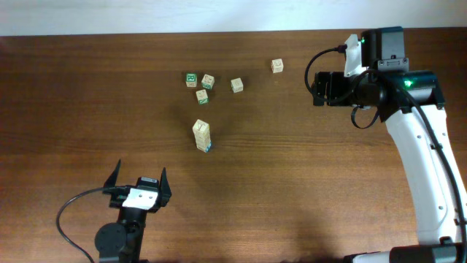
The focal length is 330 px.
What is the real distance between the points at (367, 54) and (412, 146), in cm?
17.8
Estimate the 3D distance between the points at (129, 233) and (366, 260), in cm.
45.0
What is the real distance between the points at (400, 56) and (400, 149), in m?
0.150
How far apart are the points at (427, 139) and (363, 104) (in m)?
0.169
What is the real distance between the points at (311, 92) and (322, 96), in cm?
5.8
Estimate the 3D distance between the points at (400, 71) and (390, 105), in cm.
8.3
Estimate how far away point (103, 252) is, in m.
0.582
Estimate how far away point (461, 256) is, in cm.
44.8
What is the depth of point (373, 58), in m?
0.541
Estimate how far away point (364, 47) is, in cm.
55.2
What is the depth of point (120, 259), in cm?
58.6
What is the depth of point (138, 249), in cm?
66.7
